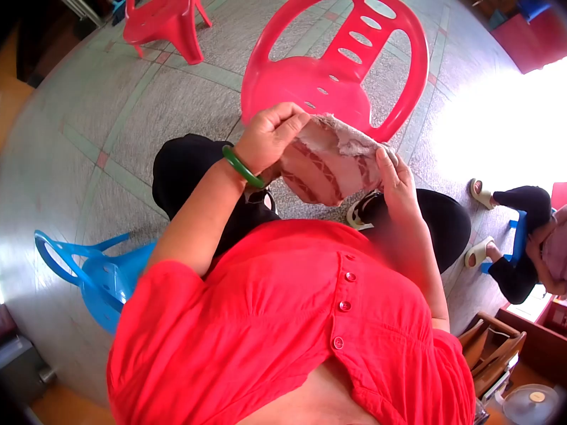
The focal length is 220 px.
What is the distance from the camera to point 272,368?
14.3 centimetres

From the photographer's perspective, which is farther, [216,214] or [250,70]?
[250,70]

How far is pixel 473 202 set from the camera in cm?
82.5

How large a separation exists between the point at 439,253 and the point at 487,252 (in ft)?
2.517

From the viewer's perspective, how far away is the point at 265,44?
453mm

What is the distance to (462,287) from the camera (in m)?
0.839

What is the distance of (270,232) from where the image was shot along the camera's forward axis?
1.117 feet

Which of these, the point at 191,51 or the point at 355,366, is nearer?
the point at 355,366

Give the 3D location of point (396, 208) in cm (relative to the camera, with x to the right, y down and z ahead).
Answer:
(17.1, -0.6, 30.0)

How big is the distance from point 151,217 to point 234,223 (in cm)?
56.3

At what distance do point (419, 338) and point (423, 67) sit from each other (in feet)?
1.723

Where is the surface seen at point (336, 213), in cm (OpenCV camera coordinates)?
(19.7, 0.6, 79.6)

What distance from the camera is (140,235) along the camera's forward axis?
2.528 ft

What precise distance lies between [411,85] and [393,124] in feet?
0.383

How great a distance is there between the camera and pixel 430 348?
16.2cm

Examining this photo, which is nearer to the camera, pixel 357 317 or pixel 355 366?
pixel 355 366

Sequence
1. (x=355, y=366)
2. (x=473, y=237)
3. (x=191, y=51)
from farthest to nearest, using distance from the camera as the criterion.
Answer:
(x=473, y=237), (x=191, y=51), (x=355, y=366)

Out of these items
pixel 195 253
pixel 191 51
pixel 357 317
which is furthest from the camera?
pixel 191 51

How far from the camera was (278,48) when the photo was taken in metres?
0.761

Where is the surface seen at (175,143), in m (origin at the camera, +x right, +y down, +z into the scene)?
(-0.218, -0.139, 0.386)

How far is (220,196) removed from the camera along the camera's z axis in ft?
0.924

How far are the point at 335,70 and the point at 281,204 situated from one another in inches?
19.63

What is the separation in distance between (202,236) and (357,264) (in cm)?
20.8
